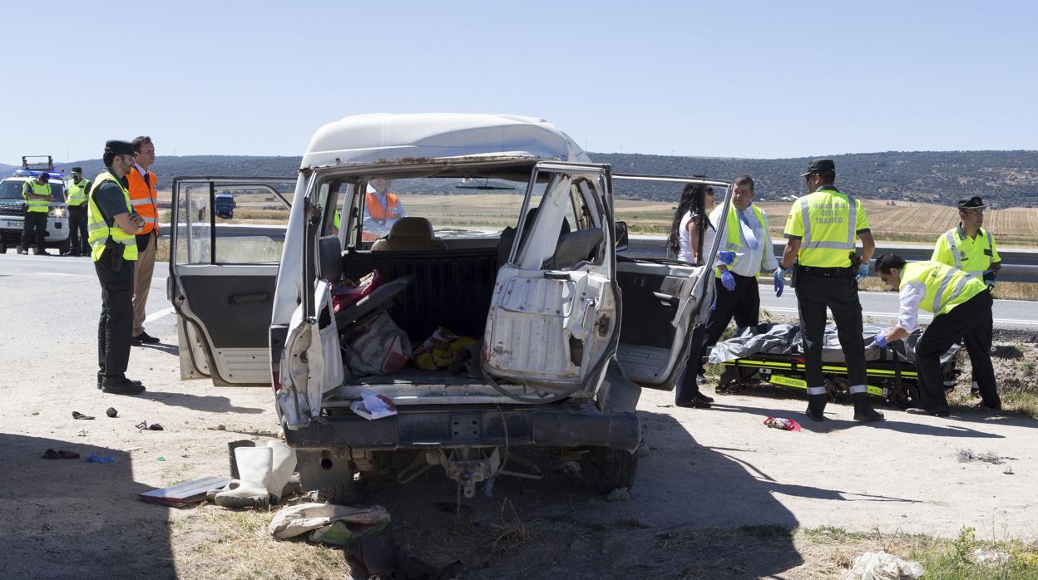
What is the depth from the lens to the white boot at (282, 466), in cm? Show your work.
Edges: (278, 441), (277, 499)
Actual size across the line of sight ≈ 31.1 cm
Size in pixels = √((278 − 277)² + (499 − 441)²) = 58 px
Focal length ≈ 1070 px
Distance from the camera = focal length × actual size ÷ size in pixels = 1070 × 31.1 ÷ 58 = 573.7 cm
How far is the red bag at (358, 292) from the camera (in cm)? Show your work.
Edges: (331, 299), (381, 282)
Actual size across the line of sight ≈ 29.1 cm
Size in pixels = √((381 − 331)² + (299 − 282)²) = 53 px
Distance from the camera = focal length × actual size ÷ size in pixels = 1070 × 29.1 ÷ 53 = 587.5 cm
